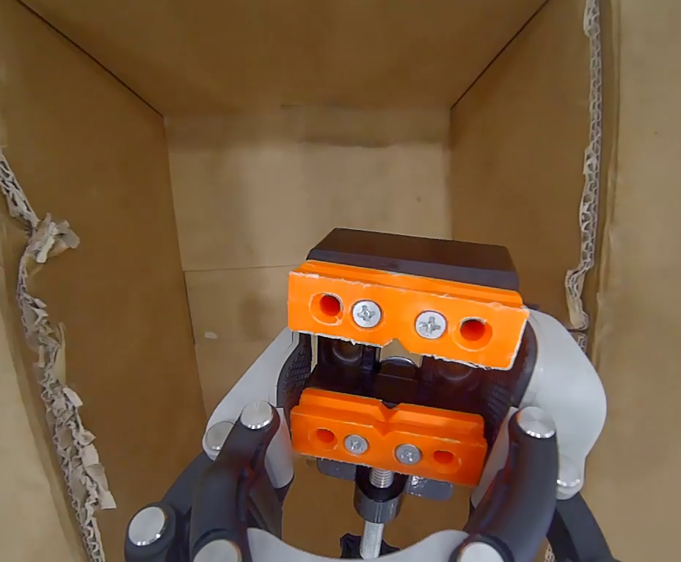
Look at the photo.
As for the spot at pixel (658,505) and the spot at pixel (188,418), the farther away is the spot at pixel (188,418).
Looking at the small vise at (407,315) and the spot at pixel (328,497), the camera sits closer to the small vise at (407,315).
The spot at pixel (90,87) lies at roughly 196 millimetres from the camera.
